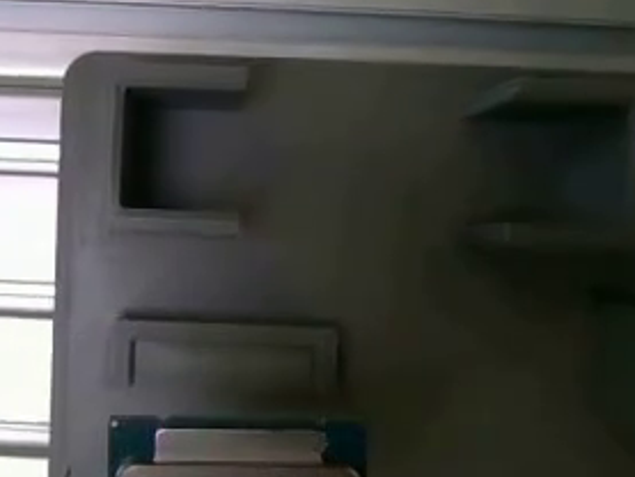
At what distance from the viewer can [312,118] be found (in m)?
0.247

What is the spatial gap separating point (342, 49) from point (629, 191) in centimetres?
8.3

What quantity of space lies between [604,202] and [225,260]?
0.095 meters

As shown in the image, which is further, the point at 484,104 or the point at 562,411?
the point at 562,411

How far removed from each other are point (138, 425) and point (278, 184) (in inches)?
4.03

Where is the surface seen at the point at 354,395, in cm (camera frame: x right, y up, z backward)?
(0.9, -4.3, -25.1)

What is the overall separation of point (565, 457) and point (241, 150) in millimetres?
122

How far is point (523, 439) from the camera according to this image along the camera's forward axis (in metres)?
0.258

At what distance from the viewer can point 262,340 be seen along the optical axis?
23.5cm

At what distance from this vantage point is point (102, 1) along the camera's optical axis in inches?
9.65

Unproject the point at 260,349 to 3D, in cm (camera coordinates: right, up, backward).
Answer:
(-1.5, -2.9, -23.5)

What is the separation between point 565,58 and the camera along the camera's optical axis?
0.867 feet

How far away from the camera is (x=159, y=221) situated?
0.670 ft

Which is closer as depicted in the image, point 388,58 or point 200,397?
point 200,397

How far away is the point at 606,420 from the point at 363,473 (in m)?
0.121

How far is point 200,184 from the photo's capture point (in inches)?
9.57

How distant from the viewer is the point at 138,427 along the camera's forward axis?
0.519 ft

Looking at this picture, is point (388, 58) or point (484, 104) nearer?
point (484, 104)

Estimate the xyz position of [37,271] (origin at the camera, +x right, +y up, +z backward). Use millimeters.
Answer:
(-77, -9, -243)

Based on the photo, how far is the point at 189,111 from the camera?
0.242 m

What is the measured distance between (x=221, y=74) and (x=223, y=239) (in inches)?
2.09
